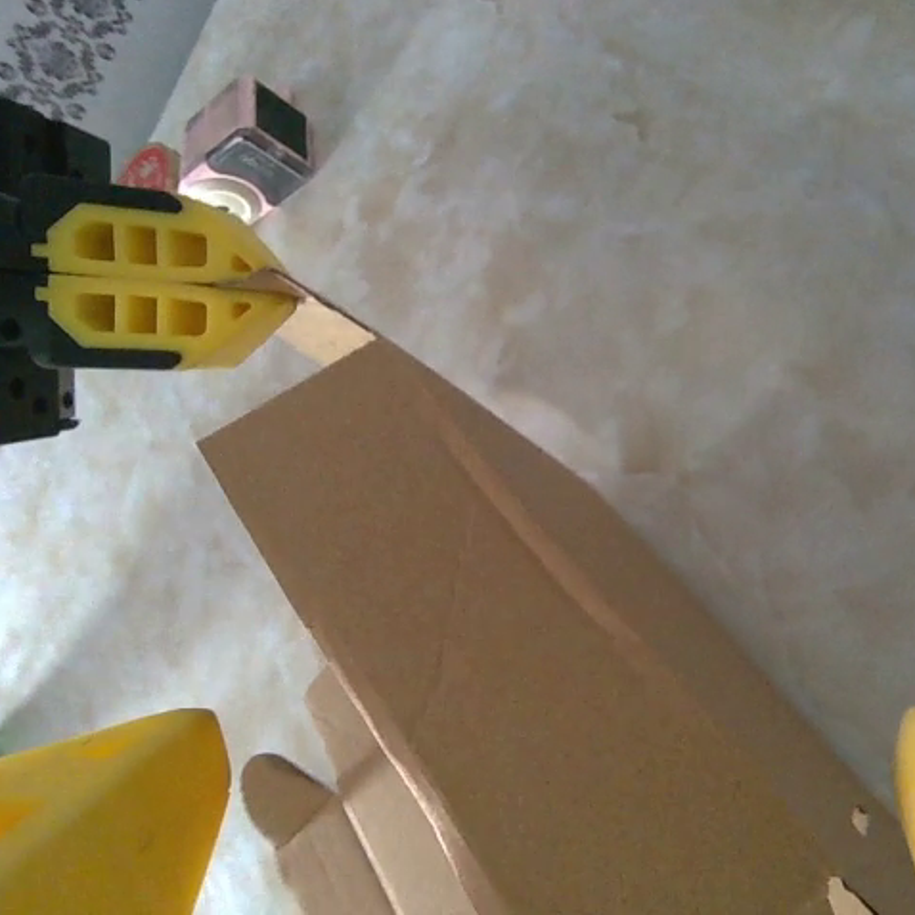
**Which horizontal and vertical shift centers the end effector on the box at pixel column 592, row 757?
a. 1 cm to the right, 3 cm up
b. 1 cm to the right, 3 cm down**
b

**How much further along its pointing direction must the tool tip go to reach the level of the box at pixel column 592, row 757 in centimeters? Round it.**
3 cm.

